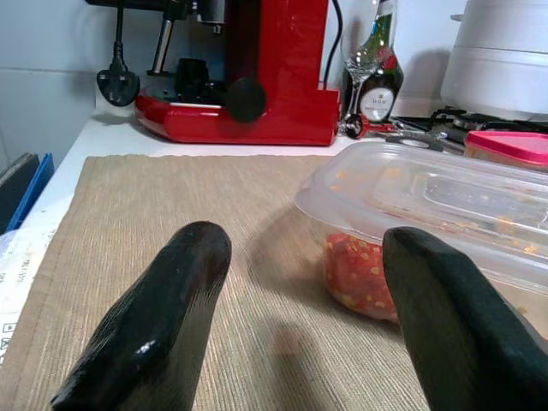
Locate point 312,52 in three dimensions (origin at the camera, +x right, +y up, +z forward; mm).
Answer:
(42, 182, 416)

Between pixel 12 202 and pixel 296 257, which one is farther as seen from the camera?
pixel 12 202

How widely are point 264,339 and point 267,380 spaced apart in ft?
0.062

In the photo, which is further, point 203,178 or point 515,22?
point 515,22

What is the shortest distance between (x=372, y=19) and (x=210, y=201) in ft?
1.609

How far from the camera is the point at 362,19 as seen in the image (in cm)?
58.6

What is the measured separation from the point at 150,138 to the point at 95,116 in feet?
0.418

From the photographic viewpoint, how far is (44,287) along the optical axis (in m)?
0.157

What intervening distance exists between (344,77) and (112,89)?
0.347 m

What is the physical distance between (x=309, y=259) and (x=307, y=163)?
19.5cm

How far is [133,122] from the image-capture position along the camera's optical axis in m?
0.466

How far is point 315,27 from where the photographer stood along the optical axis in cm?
40.5

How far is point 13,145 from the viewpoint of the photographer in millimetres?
544

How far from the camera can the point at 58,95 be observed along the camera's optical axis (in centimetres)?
53.6

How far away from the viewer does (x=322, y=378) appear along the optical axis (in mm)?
129

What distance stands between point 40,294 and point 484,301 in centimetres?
16.9

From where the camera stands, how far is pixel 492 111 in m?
0.547

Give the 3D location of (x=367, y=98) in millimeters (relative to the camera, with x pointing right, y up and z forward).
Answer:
(148, 172, 566)

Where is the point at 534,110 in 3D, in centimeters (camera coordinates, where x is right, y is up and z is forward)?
(39.7, 14.5, 53.3)

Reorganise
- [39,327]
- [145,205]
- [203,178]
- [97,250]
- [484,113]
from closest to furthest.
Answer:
1. [39,327]
2. [97,250]
3. [145,205]
4. [203,178]
5. [484,113]

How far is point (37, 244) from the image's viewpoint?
0.612 feet

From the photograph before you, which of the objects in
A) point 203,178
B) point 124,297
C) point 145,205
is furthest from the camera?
point 203,178
